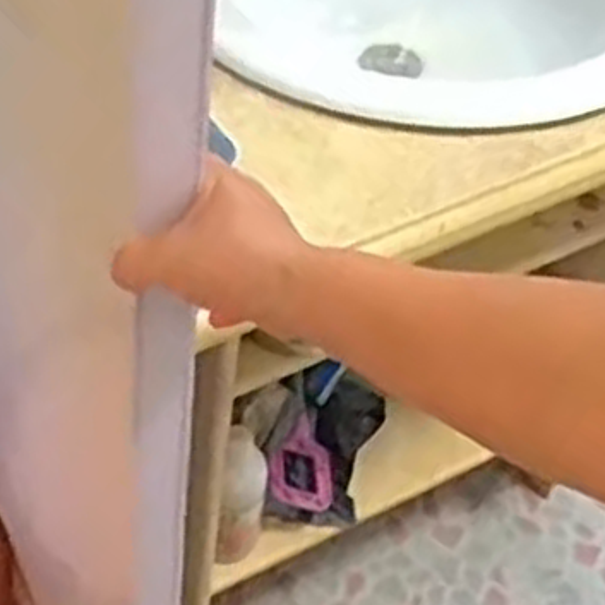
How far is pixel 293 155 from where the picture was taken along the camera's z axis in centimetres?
85.0

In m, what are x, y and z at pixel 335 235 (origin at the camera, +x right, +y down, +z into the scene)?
(0.022, -0.046, 0.818)

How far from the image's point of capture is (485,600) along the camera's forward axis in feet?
4.922

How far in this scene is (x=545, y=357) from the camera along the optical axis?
422 mm

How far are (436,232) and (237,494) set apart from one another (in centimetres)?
44.1

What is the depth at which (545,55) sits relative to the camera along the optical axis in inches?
44.66

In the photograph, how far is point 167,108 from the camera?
53.7 centimetres

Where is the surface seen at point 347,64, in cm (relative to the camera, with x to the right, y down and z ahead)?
(4.2, -22.6, 113.2)

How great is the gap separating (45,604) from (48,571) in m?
0.042

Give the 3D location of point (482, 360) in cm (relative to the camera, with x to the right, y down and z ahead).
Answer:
(6.5, 2.1, 44.3)

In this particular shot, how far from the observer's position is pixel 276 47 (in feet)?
3.591

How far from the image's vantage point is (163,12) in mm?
502

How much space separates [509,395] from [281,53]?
0.717m

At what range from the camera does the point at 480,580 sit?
151.0cm

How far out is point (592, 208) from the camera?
116.7 centimetres
